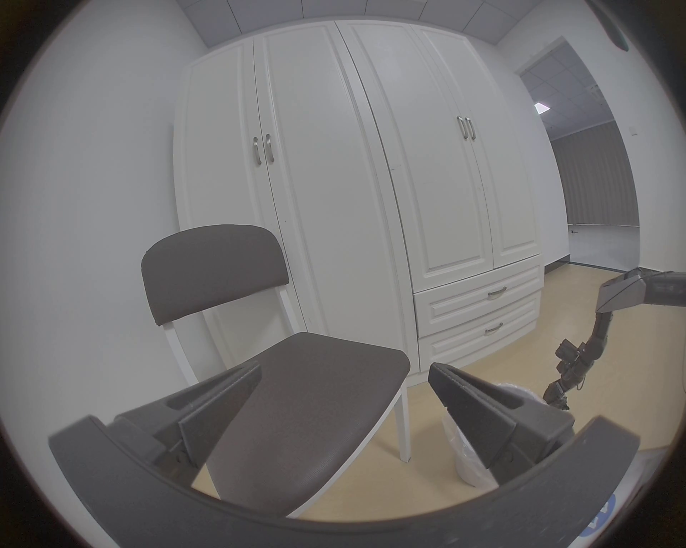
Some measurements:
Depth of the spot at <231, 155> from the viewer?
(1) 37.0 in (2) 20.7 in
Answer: 2
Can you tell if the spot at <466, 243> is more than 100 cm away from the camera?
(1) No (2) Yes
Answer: 1
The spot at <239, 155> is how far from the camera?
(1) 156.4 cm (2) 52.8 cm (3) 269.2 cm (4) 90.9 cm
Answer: 2
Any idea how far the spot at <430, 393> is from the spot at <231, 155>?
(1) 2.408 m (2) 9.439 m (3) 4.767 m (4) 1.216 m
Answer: 4
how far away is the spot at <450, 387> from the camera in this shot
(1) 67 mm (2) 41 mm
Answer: 1
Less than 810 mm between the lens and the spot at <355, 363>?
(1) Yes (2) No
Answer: 1
